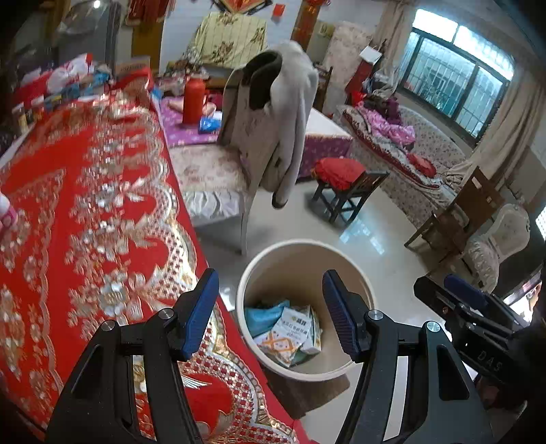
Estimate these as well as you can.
So which is further, point (379, 182) or point (225, 195)?
A: point (379, 182) B: point (225, 195)
A
Based on this photo, what's the distance between point (372, 151) and point (280, 61)?
A: 3.35 metres B: 6.20 metres C: 0.98 metres D: 1.81 metres
D
From this vantage point, how far off is point (235, 233)?
A: 2.56 metres B: 1.26 metres C: 0.62 metres
B
What's the distance to point (280, 61) from the camera position?
A: 1.05 metres B: 0.54 metres
B
Could you estimate how far point (310, 312) is from the camera?
A: 2.11 metres B: 0.23 metres C: 0.48 metres D: 1.01 metres
C
Order point (372, 151) and point (396, 239) by distance to the camera: which is closest?
A: point (396, 239) B: point (372, 151)
A
How far is point (310, 312) to point (225, 195)?
A: 0.54 metres B: 0.26 metres
A
